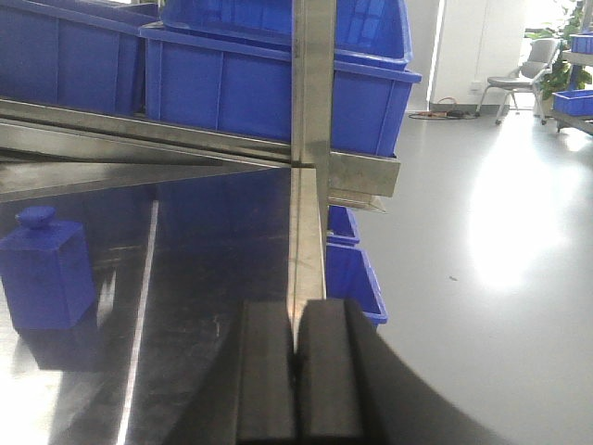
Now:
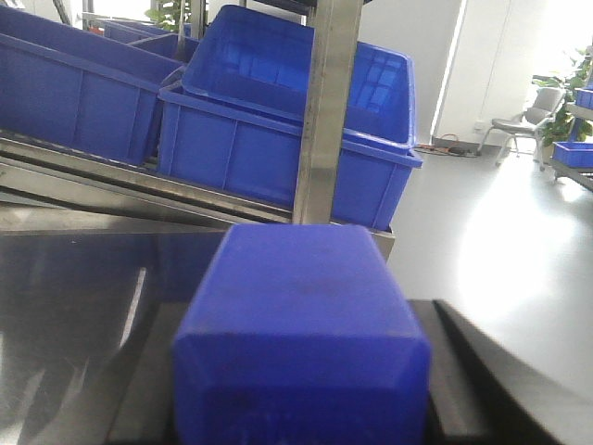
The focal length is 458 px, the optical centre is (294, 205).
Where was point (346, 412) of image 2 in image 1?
out of view
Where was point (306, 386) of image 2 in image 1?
out of view
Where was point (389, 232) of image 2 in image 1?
[394, 157]
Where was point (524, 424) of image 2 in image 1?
on the gripper
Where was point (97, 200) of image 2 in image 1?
[88, 150]
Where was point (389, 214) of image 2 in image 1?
[392, 139]
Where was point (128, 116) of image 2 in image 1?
[110, 64]
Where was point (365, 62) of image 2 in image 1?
out of view
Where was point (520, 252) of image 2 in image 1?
[529, 201]
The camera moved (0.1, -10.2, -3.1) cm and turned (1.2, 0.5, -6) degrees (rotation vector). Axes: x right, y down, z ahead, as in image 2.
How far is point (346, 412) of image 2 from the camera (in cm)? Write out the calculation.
In image 1: out of view, so can't triangulate
Estimated depth ≈ 7.1 cm
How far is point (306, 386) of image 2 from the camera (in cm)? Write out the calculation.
In image 1: out of view, so can't triangulate
Estimated depth ≈ 7.0 cm
